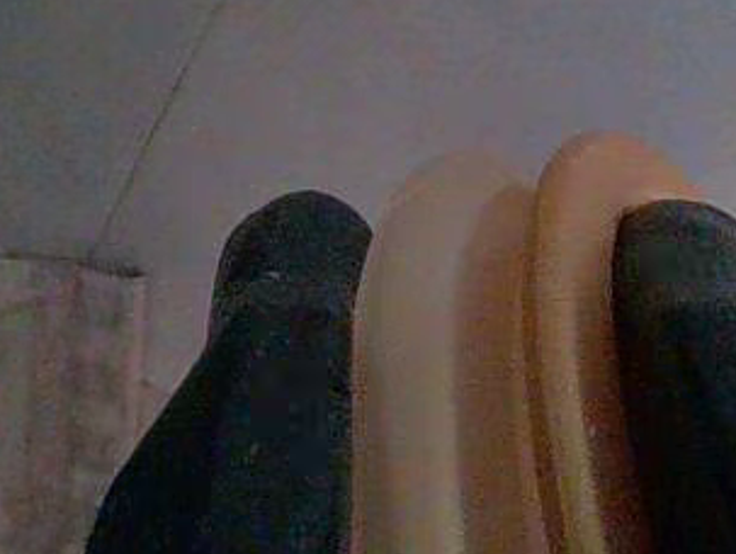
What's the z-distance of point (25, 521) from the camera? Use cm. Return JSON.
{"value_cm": 65.9}

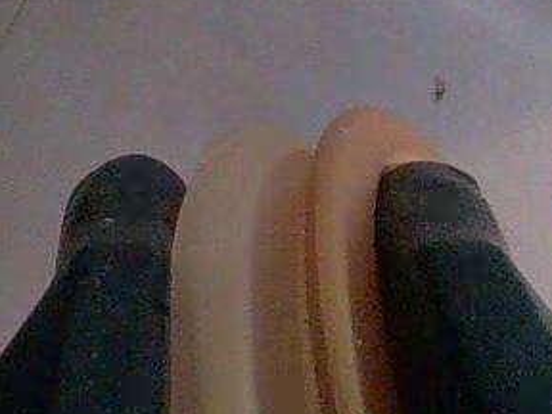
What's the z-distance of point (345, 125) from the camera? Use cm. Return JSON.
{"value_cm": 9.8}

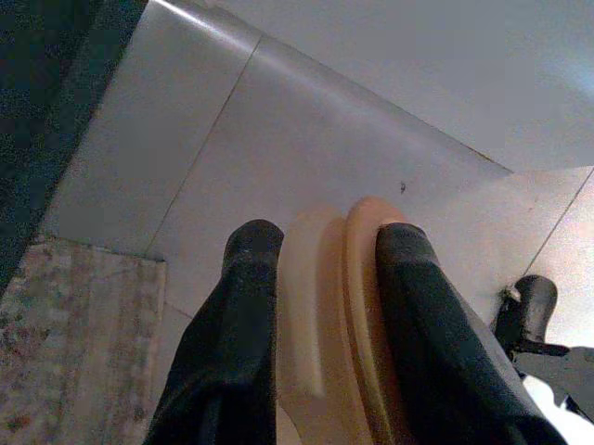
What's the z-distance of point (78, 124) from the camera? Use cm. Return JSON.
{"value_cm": 62.3}

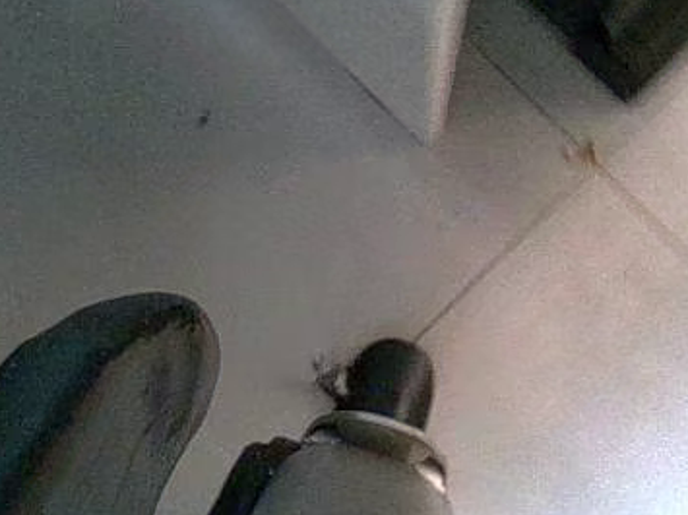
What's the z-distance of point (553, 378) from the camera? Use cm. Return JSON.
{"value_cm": 61.0}

